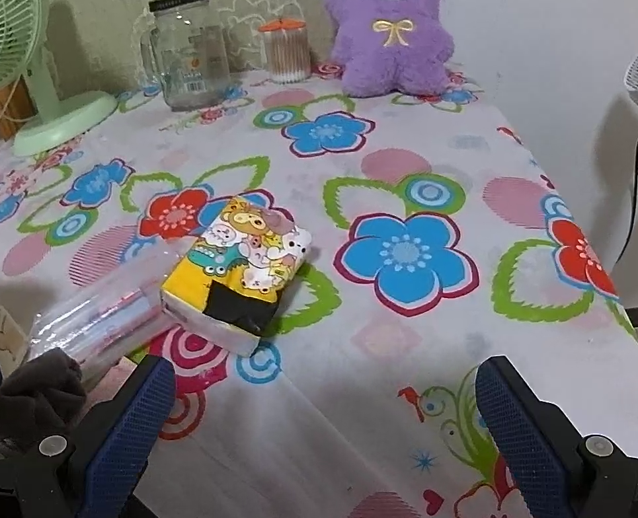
- is point (155, 511) further away than 270 millimeters from cam
Reply YES or NO.
- NO
- What's the distance from my viewpoint to point (26, 388) (millimeters)? No need to be exact.
- 129 millimeters
- depth check: point (453, 75) beyond point (212, 195)? Reply YES or NO.
- YES
- Point (588, 217) is further than point (185, 190) by how much (millimeters)? No need to be exact.
- 374 millimeters
- how far between point (110, 200) and point (212, 195)
Use millimeters. No need to be exact.
- 97 millimeters
- What distance is point (110, 200) from the camera at (millimeters)? No need to be exact.
- 310 millimeters
- Point (155, 511) from point (588, 217), distance (millimeters)? No need to be exact.
- 835 millimeters
